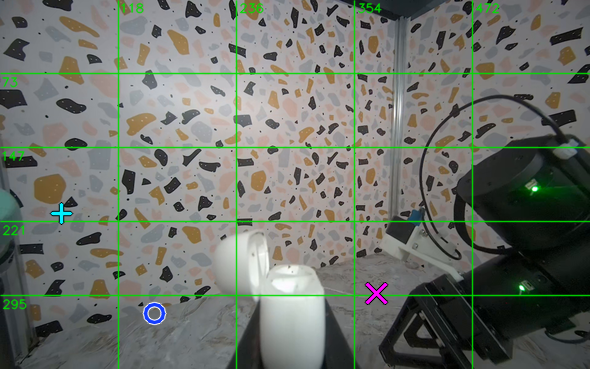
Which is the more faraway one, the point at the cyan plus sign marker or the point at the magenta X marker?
Of the point at the cyan plus sign marker and the point at the magenta X marker, the camera is farther from the point at the magenta X marker.
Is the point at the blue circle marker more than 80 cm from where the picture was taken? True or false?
False.
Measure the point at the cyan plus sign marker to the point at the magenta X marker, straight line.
Measured point to point, the point at the cyan plus sign marker and the point at the magenta X marker are 86 cm apart.
